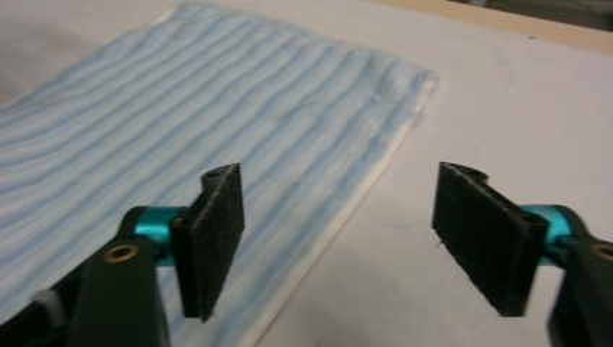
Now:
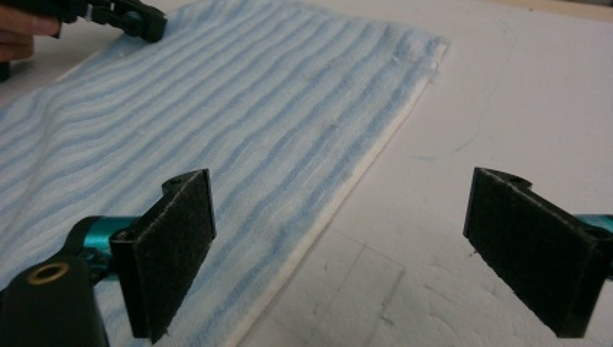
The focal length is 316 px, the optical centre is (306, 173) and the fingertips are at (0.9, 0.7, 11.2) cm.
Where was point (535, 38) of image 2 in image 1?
[534, 73]
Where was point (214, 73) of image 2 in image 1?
[175, 105]
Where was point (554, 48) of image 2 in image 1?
[554, 87]
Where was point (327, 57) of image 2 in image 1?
[301, 91]
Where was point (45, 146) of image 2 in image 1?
out of view
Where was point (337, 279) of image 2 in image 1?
out of view
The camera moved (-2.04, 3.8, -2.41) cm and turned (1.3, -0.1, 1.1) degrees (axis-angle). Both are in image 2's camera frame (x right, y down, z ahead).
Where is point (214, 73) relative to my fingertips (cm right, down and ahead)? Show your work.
In image 1: (175, 105)
Lens distortion: small
Corrected for the turn = (175, 105) rotated by (-1.3, 0.1, -1.1) degrees = (175, 115)
Parallax in y = 115 - 73 = 42 px
Pixels from centre = 115 - 173 = -58 px
Depth = (focal length × move down - pixels from centre × move ahead) / parallax = (316 × 3.8 - (-58) × (-2.41)) / 42 = (1200.8 - 139.78) / 42 = 1061.02 / 42 = 25.3 cm
Right of the camera = (x - centre x) × depth / focal length = (214 - 306) × 25.3 / 316 = -7.4 cm
Down from the camera = (y - centre y) × depth / focal length = (73 - 173) × 25.3 / 316 = -8.0 cm
Offset = (right, down, depth) - fingertips = (-7.4, -8.0, 25.3) - (0.9, 0.7, 11.2) = (-8.3, -8.7, 14.1) cm
Between the fingers? no
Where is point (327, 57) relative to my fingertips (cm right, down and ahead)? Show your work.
In image 1: (301, 91)
Lens distortion: small
Corrected for the turn = (301, 91) rotated by (-1.3, 0.1, -1.1) degrees = (300, 99)
Parallax in y = 99 - 57 = 42 px
Pixels from centre = 99 - 173 = -74 px
Depth = (focal length × move down - pixels from centre × move ahead) / parallax = (316 × 3.8 - (-74) × (-2.41)) / 42 = (1200.8 - 178.34) / 42 = 1022.46 / 42 = 24.3 cm
Right of the camera = (x - centre x) × depth / focal length = (327 - 306) × 24.3 / 316 = 1.6 cm
Down from the camera = (y - centre y) × depth / focal length = (57 - 173) × 24.3 / 316 = -8.9 cm
Offset = (right, down, depth) - fingertips = (1.6, -8.9, 24.3) - (0.9, 0.7, 11.2) = (0.7, -9.6, 13.1) cm
Between the fingers? no
